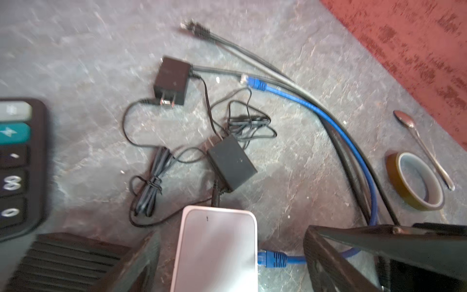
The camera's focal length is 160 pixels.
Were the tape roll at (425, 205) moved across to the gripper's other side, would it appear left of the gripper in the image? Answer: yes
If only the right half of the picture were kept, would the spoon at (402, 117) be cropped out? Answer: no
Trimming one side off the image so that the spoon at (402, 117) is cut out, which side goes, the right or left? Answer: right
